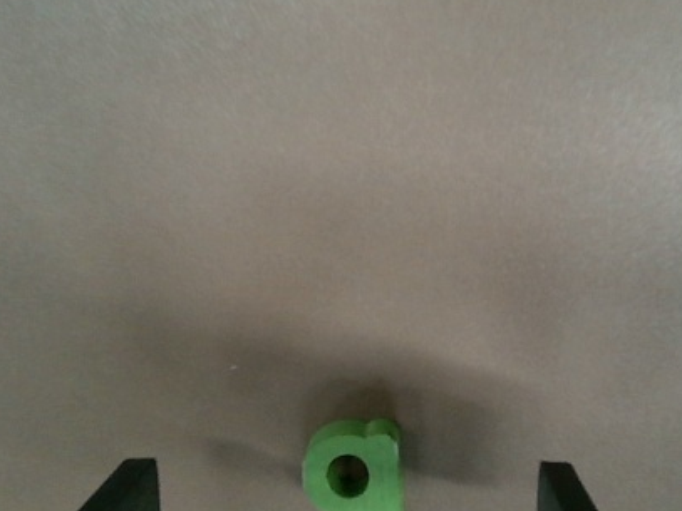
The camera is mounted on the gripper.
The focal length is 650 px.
depth reading for point (143, 428) (centimeters):
17
point (562, 59) depth (from camera) (centimeters):
14
depth to point (320, 275) (centimeters):
16
lens-to-point (493, 210) distance (centimeters):
15
point (404, 481) depth value (centimeters):
17
range to point (275, 54) (centimeters):
15
